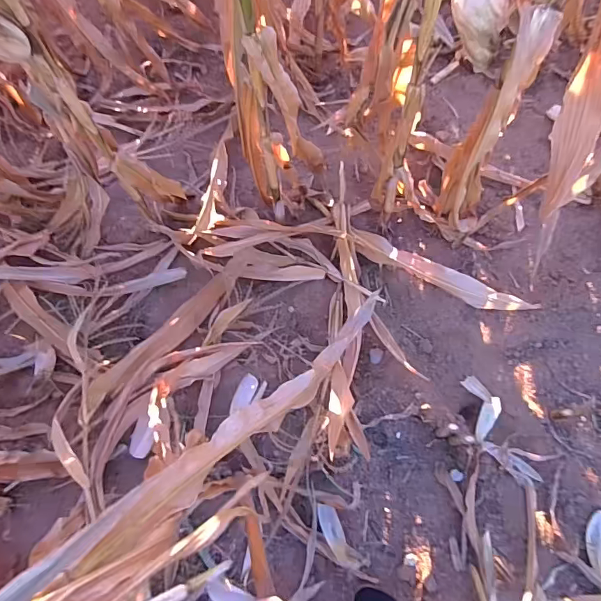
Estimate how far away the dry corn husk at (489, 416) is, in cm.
113.8
